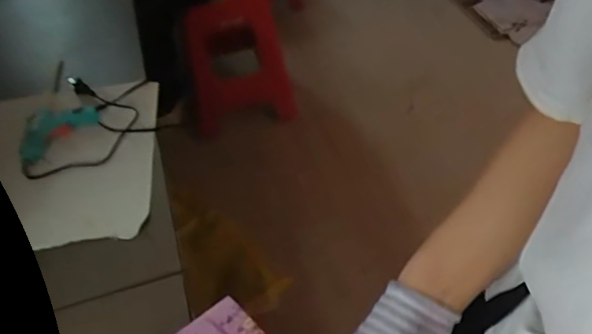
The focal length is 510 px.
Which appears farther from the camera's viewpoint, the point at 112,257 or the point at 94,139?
the point at 94,139

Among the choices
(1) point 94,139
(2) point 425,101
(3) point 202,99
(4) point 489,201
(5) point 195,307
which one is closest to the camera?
(4) point 489,201

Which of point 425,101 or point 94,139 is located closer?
point 94,139

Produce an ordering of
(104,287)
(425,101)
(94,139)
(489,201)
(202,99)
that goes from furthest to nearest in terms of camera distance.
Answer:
(425,101) → (202,99) → (94,139) → (104,287) → (489,201)

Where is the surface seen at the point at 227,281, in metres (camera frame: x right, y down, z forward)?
(-0.223, 0.375, 1.658)

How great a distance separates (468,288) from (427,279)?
3.1cm

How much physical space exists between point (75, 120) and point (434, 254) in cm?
64.6

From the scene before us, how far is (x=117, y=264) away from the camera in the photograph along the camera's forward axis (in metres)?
0.620

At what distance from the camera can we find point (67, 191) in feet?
2.394

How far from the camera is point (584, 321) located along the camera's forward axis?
0.238 meters

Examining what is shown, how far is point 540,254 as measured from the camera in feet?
0.939

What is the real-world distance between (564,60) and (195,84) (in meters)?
1.685

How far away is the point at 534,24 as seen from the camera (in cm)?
233.2

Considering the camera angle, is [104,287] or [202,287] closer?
[104,287]

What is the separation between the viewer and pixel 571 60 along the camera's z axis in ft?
0.967

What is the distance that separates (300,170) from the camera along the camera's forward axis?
2106mm

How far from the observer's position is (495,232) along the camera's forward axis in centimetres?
37.2

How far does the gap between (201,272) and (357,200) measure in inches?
33.34

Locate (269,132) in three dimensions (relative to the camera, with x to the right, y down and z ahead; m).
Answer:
(-0.108, -0.141, 2.077)

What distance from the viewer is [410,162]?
2241 mm

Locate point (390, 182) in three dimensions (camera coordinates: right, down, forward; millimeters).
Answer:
(414, 67, 2206)

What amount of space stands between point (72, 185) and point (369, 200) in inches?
63.83

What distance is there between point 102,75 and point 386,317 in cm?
98.9
